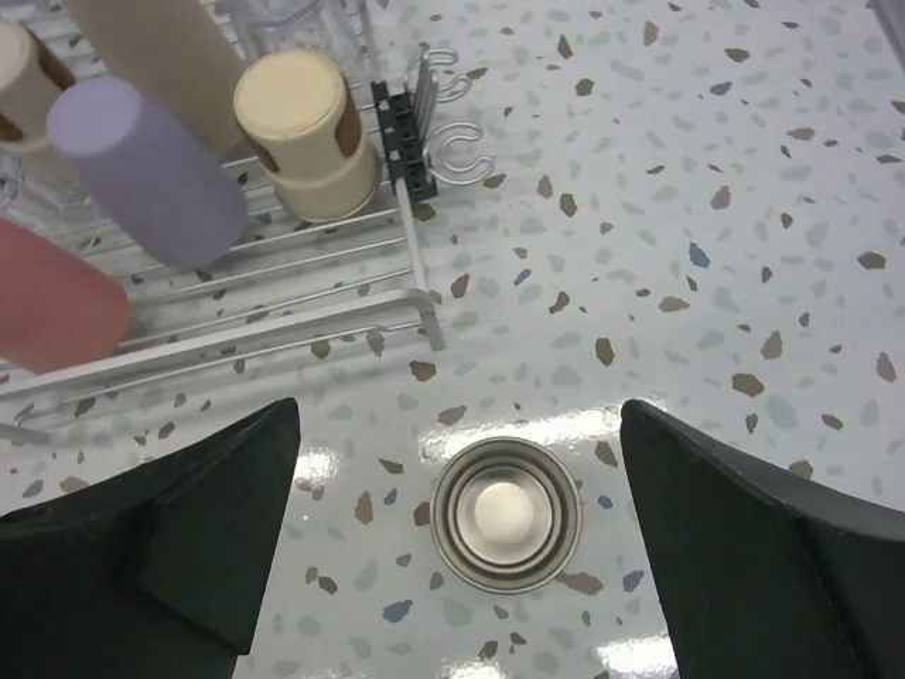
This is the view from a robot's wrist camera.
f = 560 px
Horizontal centring requires the coral-pink cup at <64, 310> to move toward the right.
If the robot picked up the rack at <303, 283>, it would carry it to the coral-pink cup at <64, 310> by moving it to the left in the frame.
